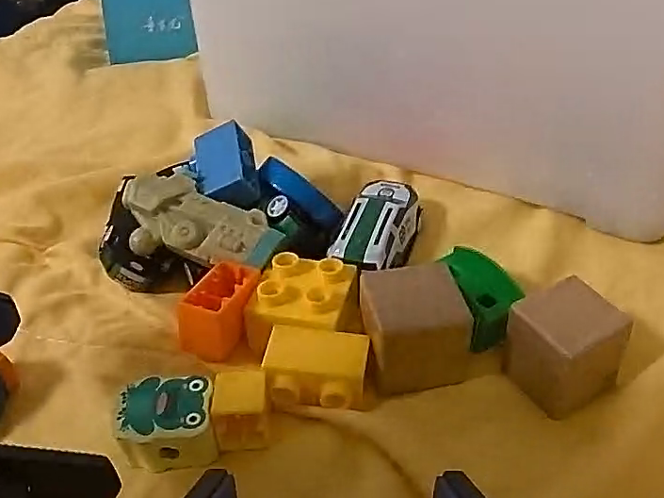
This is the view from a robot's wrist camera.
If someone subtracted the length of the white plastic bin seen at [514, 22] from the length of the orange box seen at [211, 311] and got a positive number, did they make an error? yes
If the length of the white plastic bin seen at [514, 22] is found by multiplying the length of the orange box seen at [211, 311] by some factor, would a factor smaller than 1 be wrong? yes
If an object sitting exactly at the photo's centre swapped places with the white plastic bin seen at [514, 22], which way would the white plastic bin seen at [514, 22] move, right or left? left
